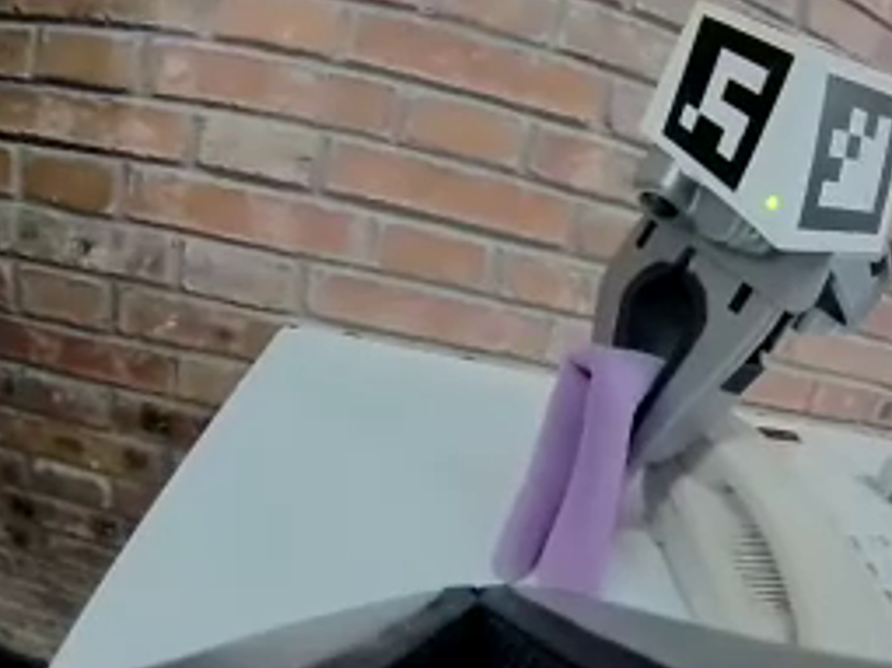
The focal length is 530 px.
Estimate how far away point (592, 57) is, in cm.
45.2
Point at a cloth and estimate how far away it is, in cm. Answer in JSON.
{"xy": [571, 466], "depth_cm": 23.3}
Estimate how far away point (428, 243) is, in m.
0.492
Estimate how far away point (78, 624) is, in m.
0.155
